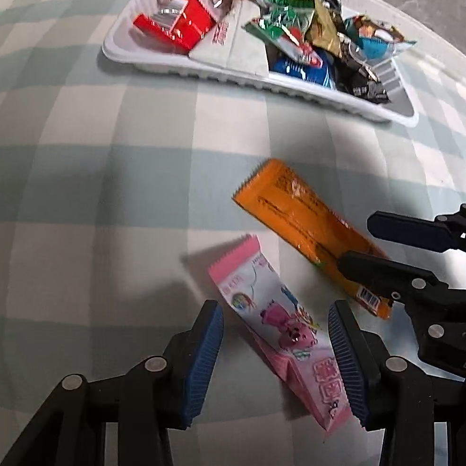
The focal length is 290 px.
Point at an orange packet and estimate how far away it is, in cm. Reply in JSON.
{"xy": [274, 195], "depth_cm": 17.1}
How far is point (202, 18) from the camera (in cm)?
16.8
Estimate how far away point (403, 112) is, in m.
0.24
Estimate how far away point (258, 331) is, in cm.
12.9
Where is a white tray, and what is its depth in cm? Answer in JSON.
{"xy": [151, 56], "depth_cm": 14.9}
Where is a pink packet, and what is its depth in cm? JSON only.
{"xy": [295, 344], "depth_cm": 13.2}
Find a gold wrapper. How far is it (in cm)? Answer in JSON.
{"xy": [324, 35], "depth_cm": 19.0}
